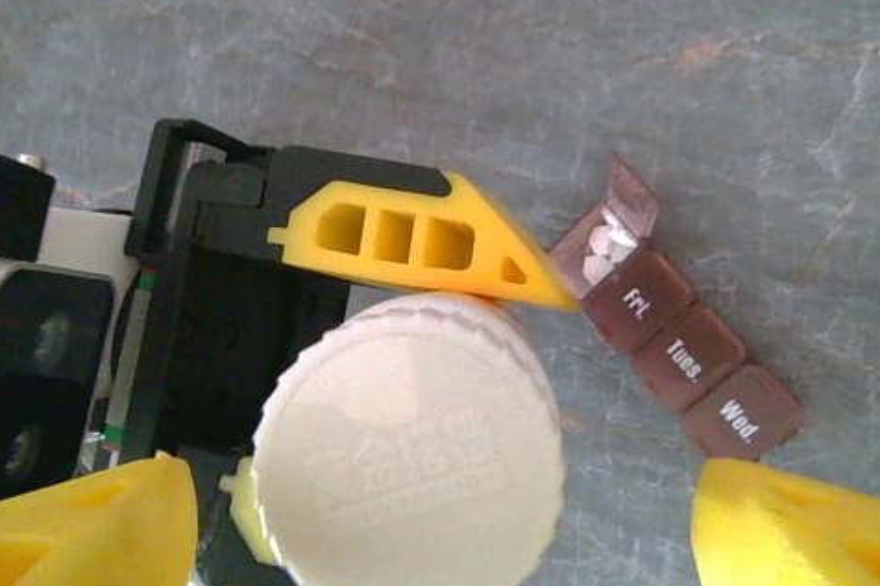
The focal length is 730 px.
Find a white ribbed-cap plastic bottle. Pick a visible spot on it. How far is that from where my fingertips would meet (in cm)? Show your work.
Where the fingertips would meet: pixel (444, 493), depth ~ 9.3 cm
White ribbed-cap plastic bottle: pixel (407, 440), depth ~ 9.0 cm
Ahead = object depth - fingertip depth = 9.0 - 9.3 = -0.3 cm
Right of the fingertips ~ -0.5 cm
Down from the fingertips ~ -0.8 cm
Distance = sqrt(ahead**2 + right**2 + down**2) = sqrt((-0.3)**2 + (-0.5)**2 + (-0.8)**2) = 1.0 cm
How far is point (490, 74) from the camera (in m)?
0.350
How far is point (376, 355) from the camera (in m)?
0.092
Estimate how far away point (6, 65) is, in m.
0.568
